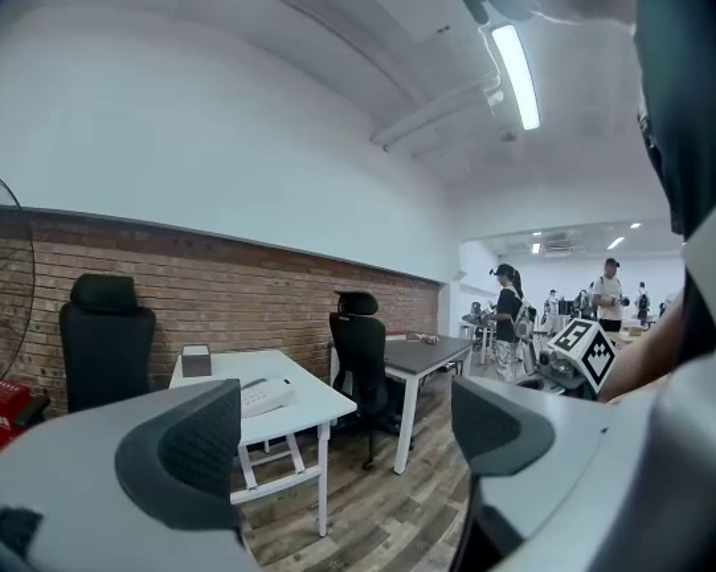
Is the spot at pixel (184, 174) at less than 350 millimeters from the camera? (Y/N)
N
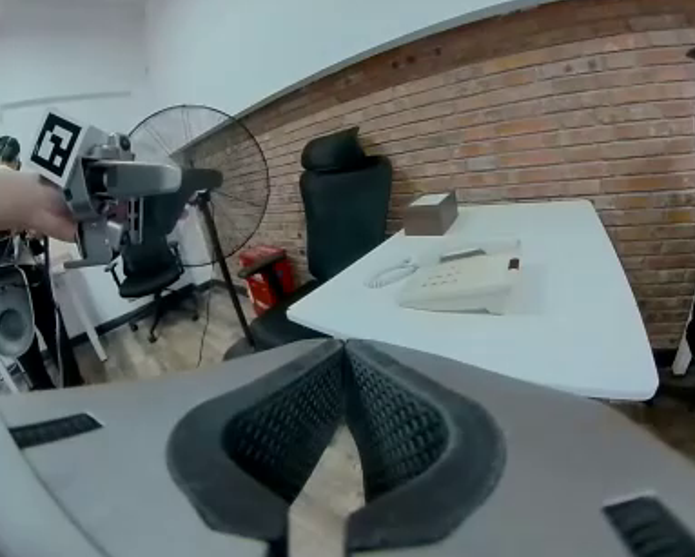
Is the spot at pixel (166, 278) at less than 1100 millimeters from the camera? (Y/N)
N
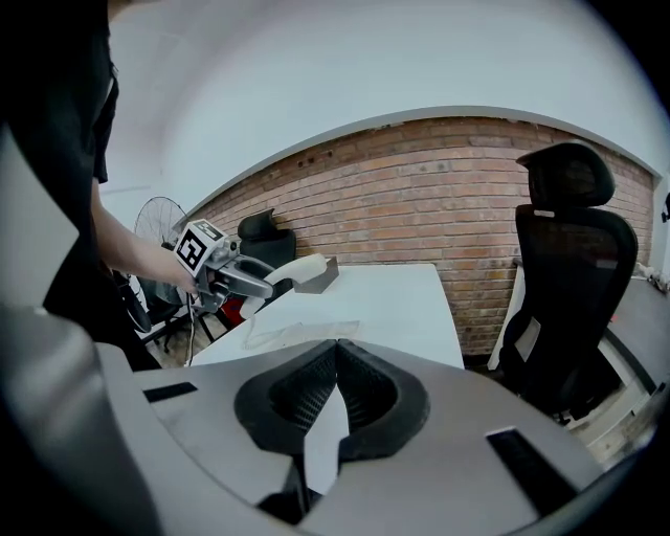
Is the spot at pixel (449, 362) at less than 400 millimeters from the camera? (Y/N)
Y
